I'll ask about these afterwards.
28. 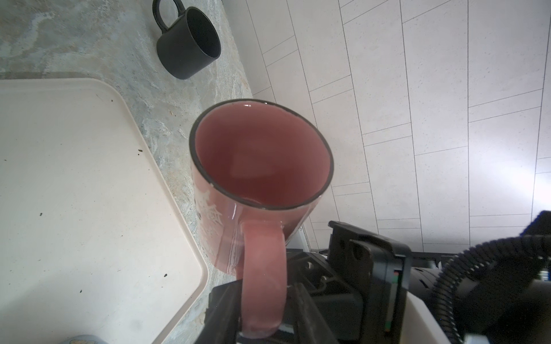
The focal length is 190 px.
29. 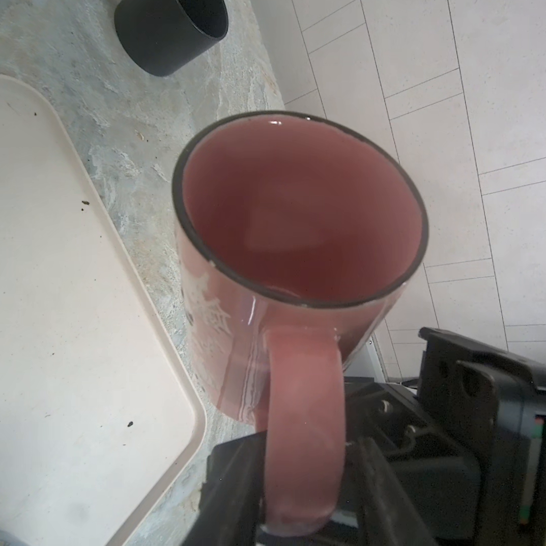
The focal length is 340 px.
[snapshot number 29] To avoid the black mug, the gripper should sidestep right.
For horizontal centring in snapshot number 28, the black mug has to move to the right.
